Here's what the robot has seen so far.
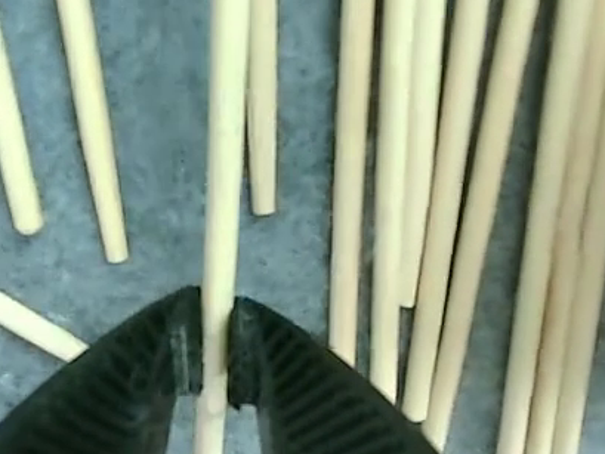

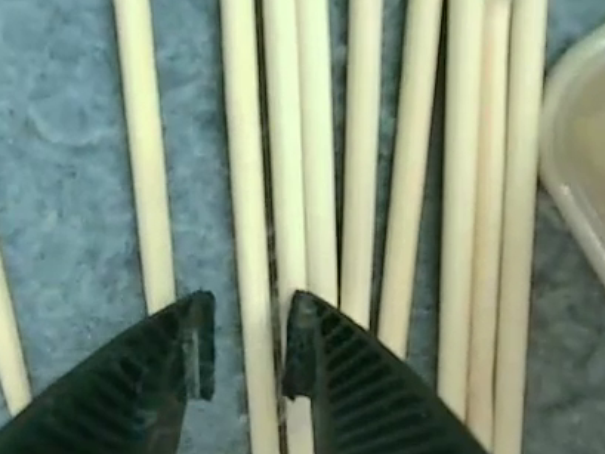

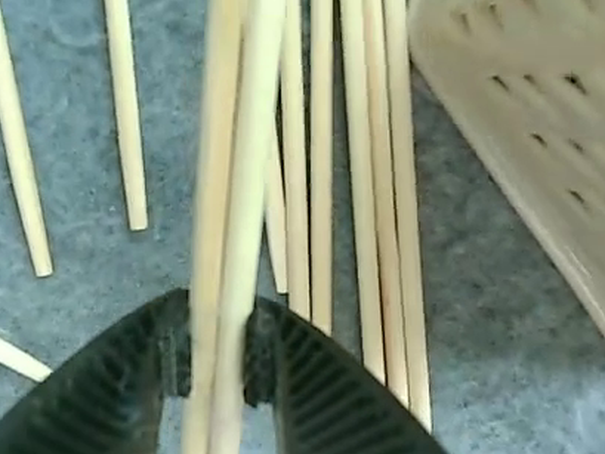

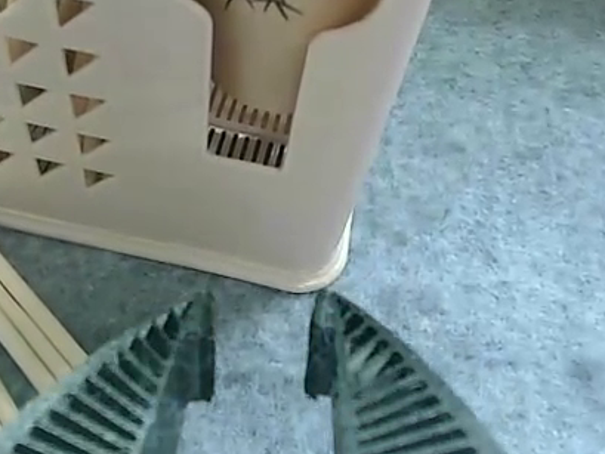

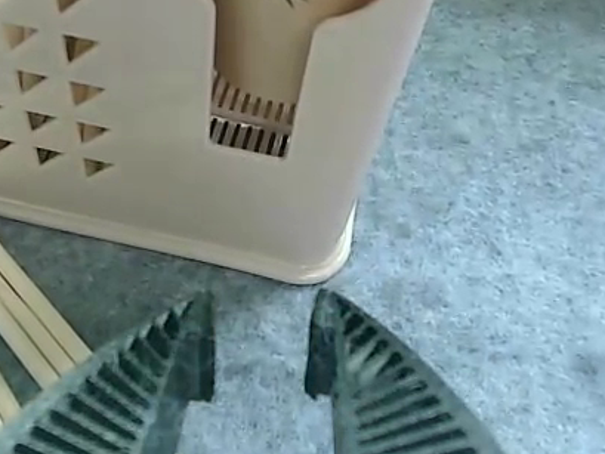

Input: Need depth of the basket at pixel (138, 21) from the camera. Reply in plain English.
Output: It's roughly 15.5 cm from the lens.
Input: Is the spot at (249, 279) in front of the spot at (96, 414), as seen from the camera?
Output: no
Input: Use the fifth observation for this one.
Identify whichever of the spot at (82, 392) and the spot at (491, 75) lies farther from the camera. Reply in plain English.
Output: I think the spot at (491, 75).
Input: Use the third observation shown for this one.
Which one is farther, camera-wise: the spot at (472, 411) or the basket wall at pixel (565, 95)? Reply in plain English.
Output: I'd go with the spot at (472, 411).
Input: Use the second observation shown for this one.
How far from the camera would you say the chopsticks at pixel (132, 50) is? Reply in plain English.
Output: Close to 11.1 cm.
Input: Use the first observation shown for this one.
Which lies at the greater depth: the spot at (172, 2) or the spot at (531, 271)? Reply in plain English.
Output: The spot at (531, 271) lies farther out.
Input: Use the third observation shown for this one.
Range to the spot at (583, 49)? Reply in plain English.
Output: Maybe 10.8 cm.
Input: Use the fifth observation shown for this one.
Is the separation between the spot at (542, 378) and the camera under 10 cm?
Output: no
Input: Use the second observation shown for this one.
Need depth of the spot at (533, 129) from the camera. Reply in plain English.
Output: Depth: 12.2 cm.
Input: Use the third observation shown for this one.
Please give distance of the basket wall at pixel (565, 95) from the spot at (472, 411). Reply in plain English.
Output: Around 10.8 cm.
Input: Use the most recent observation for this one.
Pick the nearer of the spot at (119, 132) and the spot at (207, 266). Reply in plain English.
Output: That's the spot at (119, 132).
